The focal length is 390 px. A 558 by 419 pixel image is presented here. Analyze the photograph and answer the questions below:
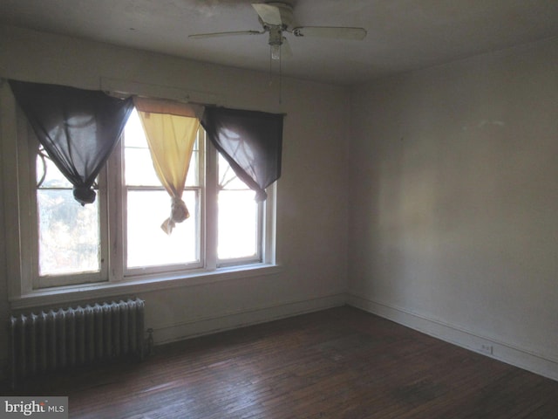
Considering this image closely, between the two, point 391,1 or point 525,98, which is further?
point 525,98

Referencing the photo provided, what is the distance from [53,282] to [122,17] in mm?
2182

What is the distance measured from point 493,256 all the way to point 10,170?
404 cm

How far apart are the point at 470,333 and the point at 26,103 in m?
4.25

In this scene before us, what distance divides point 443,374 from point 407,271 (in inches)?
48.0

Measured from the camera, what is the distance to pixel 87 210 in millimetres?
3383

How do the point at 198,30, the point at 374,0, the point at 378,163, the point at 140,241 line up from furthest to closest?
the point at 378,163 > the point at 140,241 > the point at 198,30 > the point at 374,0

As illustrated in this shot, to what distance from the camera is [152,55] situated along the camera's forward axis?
3.52 metres

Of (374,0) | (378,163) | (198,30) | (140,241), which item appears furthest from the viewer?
(378,163)

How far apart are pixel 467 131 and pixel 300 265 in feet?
7.41

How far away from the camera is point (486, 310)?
11.6 ft

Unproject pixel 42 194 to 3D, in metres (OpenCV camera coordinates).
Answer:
(-1.93, -0.12, 3.20)

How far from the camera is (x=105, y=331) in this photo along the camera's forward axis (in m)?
3.25

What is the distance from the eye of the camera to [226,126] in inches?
154

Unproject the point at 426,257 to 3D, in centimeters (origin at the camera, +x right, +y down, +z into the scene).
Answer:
(151, 49, 400)

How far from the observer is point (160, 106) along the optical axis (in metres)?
3.56

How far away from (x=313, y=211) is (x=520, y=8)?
2759 mm

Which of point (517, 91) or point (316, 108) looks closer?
point (517, 91)

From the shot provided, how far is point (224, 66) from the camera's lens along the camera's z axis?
3.92 m

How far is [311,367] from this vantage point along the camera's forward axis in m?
3.30

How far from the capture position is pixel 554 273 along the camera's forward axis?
3.09 meters

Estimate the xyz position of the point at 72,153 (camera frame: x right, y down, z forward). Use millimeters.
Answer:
(-1671, -456, 3168)

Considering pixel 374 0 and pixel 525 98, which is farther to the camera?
pixel 525 98
